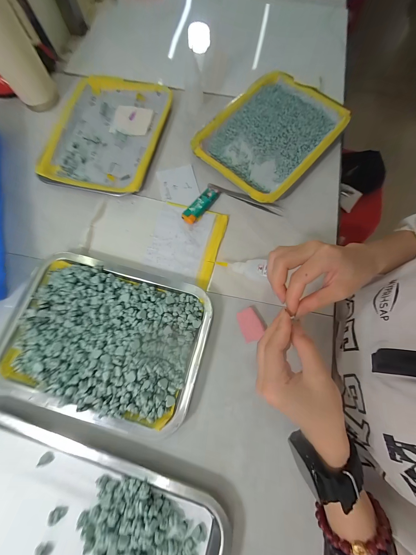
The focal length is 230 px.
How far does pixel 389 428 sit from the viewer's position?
0.206m

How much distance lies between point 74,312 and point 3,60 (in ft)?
1.440

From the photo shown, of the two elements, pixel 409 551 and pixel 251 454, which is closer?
pixel 409 551

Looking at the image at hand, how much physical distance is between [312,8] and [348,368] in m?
0.938

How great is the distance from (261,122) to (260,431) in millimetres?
498

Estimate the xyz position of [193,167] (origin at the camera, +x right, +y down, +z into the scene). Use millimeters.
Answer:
(-26, -194, 396)

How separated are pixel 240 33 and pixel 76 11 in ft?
1.858

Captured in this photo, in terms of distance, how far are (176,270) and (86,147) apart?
0.296 metres

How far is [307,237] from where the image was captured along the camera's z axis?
1.188 feet

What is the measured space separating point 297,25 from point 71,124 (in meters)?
0.769

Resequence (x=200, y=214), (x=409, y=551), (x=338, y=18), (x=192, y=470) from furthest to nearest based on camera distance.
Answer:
(x=338, y=18)
(x=200, y=214)
(x=192, y=470)
(x=409, y=551)

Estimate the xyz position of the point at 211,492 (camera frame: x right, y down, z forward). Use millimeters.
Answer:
(4, 248, 262)

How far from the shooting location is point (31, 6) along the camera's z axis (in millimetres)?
456

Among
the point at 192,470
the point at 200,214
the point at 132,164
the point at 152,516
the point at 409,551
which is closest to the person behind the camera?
the point at 409,551

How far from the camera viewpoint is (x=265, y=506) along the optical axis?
25.5 cm

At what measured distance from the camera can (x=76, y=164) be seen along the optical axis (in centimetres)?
40.4

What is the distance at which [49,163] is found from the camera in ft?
1.286

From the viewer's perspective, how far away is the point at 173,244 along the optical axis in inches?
13.87

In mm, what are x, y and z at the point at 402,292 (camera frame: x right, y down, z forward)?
(213, 16, 245)

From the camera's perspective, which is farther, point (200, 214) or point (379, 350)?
point (200, 214)

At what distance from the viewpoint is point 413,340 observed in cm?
21.6

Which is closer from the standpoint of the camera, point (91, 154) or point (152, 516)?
point (152, 516)

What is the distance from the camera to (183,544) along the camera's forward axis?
0.246 m
